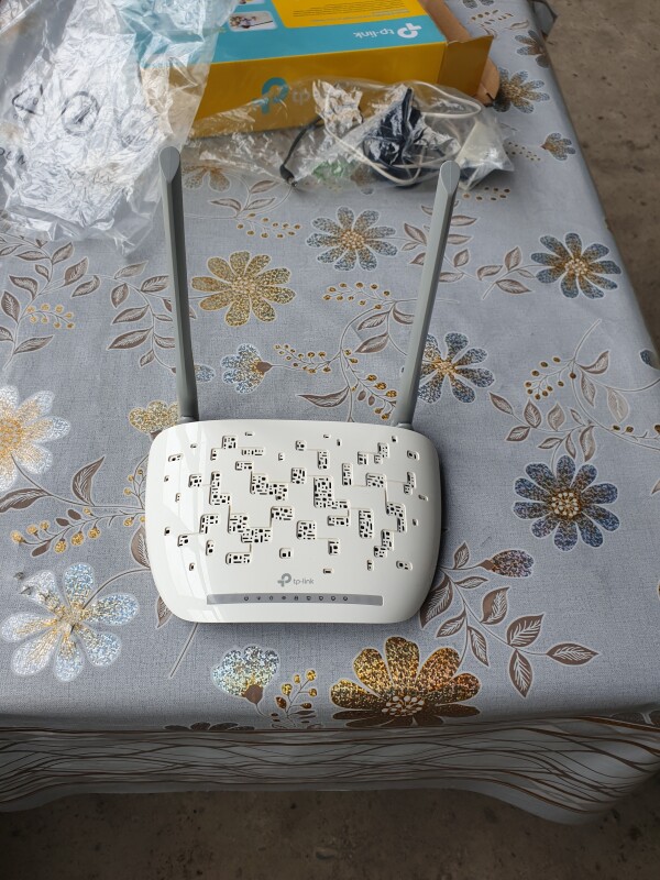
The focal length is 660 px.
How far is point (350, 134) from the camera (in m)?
0.626
